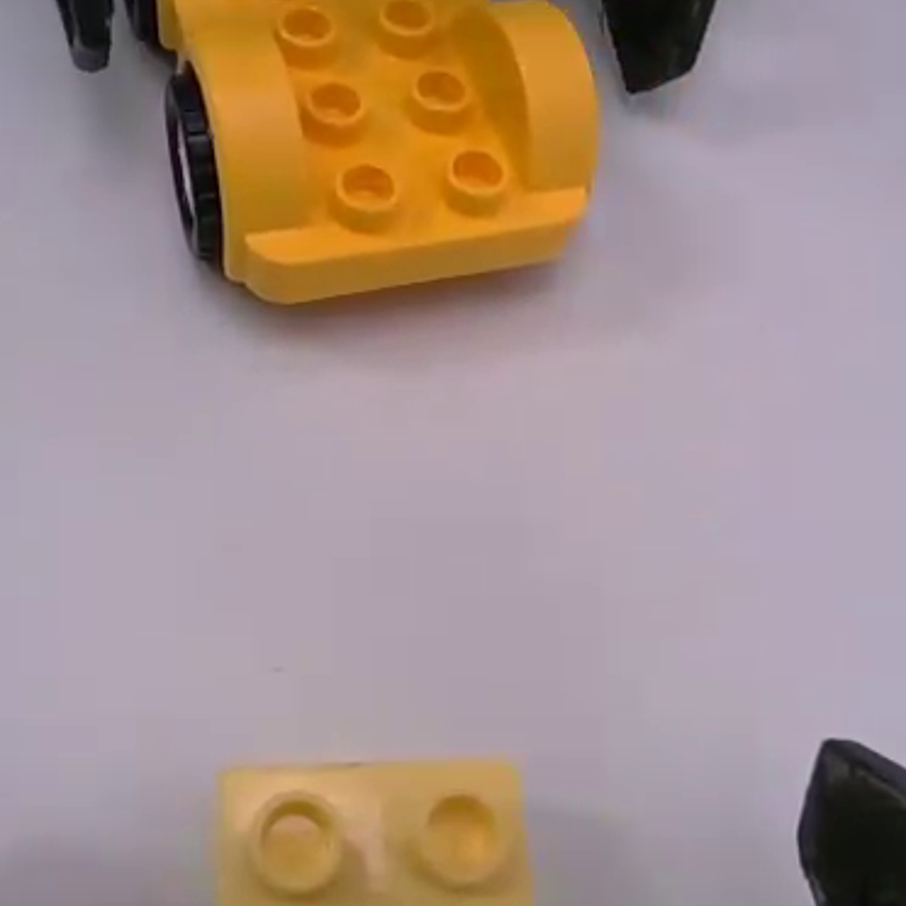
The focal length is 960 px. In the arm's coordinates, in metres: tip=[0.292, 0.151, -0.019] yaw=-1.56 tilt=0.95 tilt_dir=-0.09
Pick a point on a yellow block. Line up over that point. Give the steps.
Yellow block: at (371, 880)
Spot straight below the gripper: (338, 805)
Gap right in the picture ≈ 0.003 m
Gap up in the picture ≈ -0.007 m
Picture right, in the arm's axes = (cos(yaw), sin(yaw)) = (cos(-1.56), sin(-1.56)) = (0.011, -1.000)
Picture up, in the arm's axes = (-sin(yaw), cos(yaw)) = (1.000, 0.011)
Move = gap right * picture right + gap up * picture up = 0.003 * (0.011, -1.000) + (-0.007) * (1.000, 0.011) = (-0.007, -0.003) m
Goal = tip + move = (0.292, 0.151) + (-0.007, -0.003) = (0.285, 0.148) m
Distance to move = sqrt((-0.007)^2 + (-0.003)^2) = 0.008 m
Lined up to begin with (within 0.02 m)? 0.008 < 0.02, so yes
